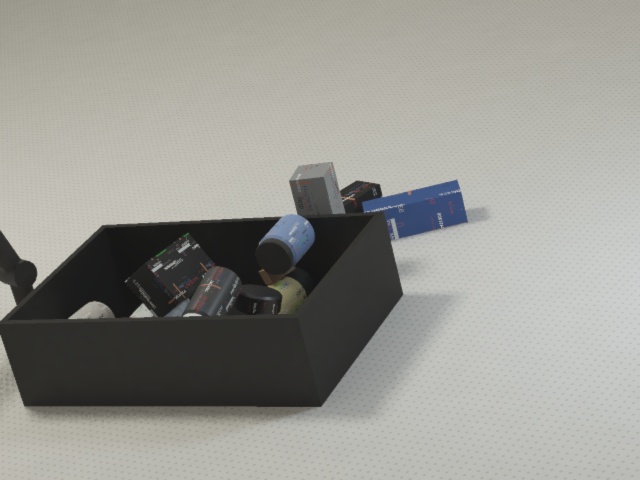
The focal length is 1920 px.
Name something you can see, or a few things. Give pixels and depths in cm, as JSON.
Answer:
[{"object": "jar", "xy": [215, 293], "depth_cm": 330.8}]

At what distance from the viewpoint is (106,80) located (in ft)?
17.046

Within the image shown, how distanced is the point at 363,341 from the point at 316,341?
187 mm

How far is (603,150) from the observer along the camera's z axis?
12.948 ft

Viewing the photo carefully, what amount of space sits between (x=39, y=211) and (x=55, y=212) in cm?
5.1

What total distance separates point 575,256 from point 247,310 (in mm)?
620

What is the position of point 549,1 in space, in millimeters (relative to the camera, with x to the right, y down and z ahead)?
(589, -612, 4931)

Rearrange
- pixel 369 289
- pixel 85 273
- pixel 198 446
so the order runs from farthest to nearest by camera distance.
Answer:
pixel 85 273 > pixel 369 289 > pixel 198 446

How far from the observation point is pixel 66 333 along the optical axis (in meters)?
3.361

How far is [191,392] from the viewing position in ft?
10.866

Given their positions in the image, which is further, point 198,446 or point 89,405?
point 89,405

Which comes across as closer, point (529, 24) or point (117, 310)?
point (117, 310)

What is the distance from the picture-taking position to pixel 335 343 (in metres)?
3.274

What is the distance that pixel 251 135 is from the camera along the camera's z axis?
14.846ft

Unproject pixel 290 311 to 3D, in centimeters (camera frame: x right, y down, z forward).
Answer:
(-5.3, 13.0, 348.3)

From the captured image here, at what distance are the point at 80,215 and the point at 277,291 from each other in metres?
1.006

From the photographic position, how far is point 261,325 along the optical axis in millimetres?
3187

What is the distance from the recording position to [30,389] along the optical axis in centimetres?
345.5
